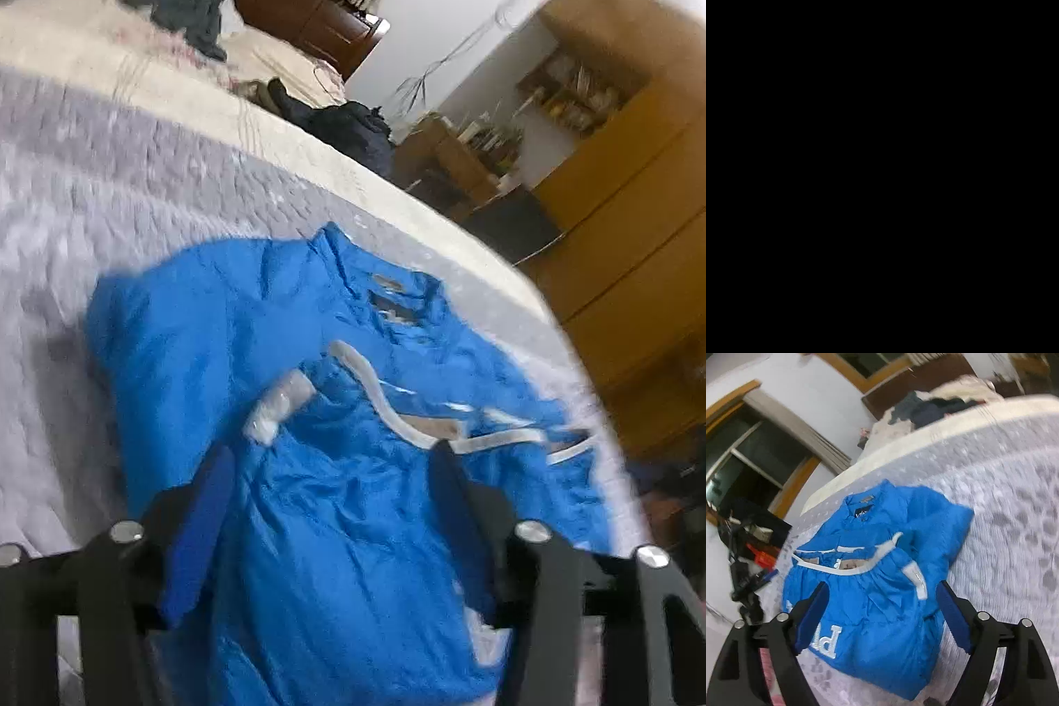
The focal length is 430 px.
I want to know how far the bright blue puffy quilted jacket located at (329,515) is from the camera.
Options: 758 mm | 165 mm | 1622 mm | 354 mm
165 mm
Along the viewing direction, how far away is the spot at (292,334)?
Options: 111 mm | 240 mm
240 mm
distance from camera to the spot at (420,127)?
Options: 8673 mm | 2684 mm | 1493 mm | 4824 mm
2684 mm
Measure how far the spot at (256,681) and the bright blue puffy quilted jacket located at (329,515) are from each other.
Options: 74 mm | 138 mm
74 mm
is the spot at (256,681) behind the spot at (196,402) depth-wise
Options: Yes | No
No
Tell me: the spot at (251,121) or the spot at (681,211), which is nearer the camera?
Options: the spot at (251,121) | the spot at (681,211)
the spot at (251,121)
I want to know how far the spot at (590,133) is from the camera.
Options: 1091 mm | 4250 mm | 2153 mm
2153 mm
